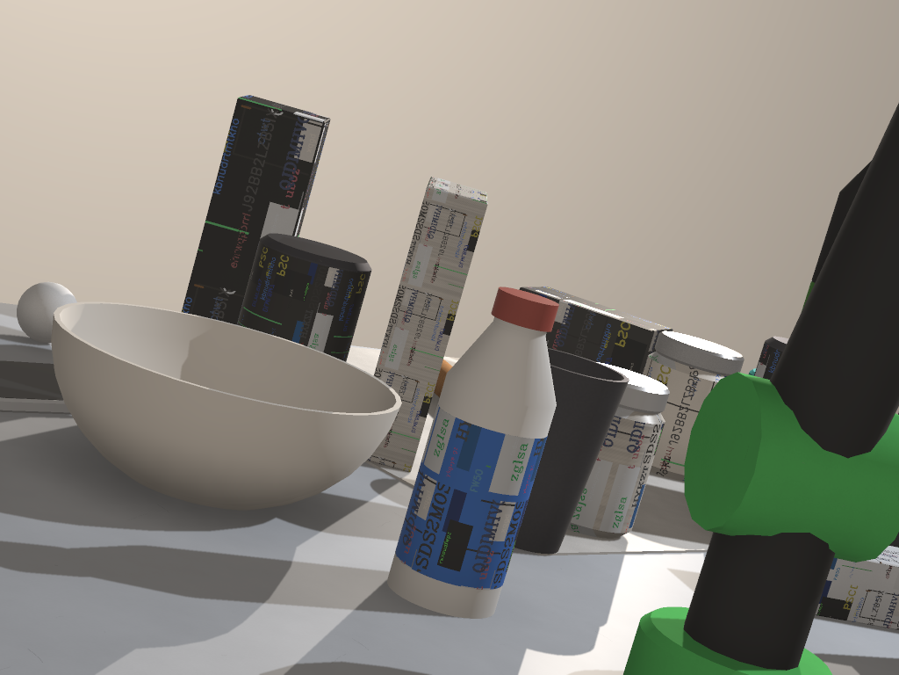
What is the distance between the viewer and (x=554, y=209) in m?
5.536

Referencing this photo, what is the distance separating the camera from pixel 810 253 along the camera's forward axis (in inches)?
239.38

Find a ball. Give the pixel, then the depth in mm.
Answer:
(41, 308), 1140 mm

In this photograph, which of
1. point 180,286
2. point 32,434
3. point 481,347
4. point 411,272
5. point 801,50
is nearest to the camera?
point 481,347

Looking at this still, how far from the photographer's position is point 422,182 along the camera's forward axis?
5.289 meters

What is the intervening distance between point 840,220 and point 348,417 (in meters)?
0.703

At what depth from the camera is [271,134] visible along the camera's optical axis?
1.221 m

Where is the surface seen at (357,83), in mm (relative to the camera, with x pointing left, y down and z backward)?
(264, -732, -5100)

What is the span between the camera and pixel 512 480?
83.3 cm

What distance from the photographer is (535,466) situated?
0.844m

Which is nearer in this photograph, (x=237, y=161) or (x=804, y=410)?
(x=804, y=410)

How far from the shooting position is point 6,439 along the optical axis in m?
0.919

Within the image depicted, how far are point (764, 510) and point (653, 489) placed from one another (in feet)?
1.612

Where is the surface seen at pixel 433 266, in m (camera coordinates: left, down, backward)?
(0.010, -0.043, -1.068)

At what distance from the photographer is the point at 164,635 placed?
710mm

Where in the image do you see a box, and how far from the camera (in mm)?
[427,310], 1072 mm

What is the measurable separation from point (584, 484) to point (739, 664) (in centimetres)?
23.7

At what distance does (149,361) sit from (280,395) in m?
0.076

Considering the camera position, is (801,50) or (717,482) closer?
(717,482)
